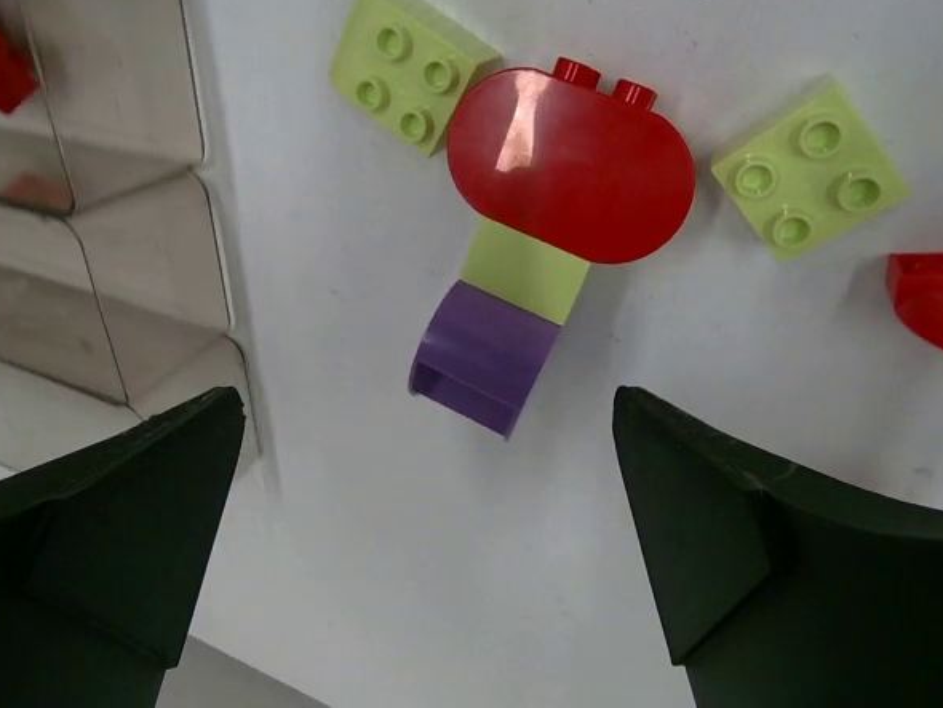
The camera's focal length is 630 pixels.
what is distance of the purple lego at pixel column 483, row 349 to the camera I'd say 16.3 cm.
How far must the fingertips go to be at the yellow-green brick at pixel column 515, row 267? roughly 4.5 cm
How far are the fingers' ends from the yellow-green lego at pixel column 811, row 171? It's 10.7 cm.
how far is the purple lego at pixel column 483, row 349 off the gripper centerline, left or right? I'd say 1.5 cm right.
